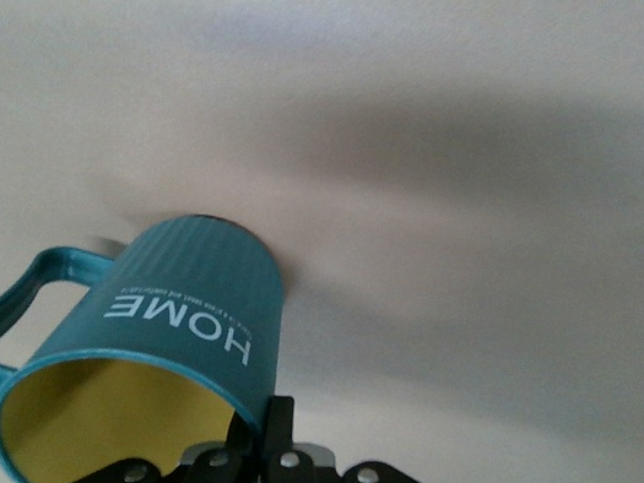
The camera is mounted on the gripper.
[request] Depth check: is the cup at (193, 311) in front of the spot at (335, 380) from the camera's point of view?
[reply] Yes.
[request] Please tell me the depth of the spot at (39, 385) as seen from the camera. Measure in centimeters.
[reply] Roughly 14.7 cm.
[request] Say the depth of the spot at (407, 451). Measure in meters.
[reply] Roughly 0.252 m.
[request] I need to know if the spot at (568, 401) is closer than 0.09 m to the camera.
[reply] No.
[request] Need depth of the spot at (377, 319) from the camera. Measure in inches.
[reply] Roughly 8.6 in.
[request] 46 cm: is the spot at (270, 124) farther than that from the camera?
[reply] No.
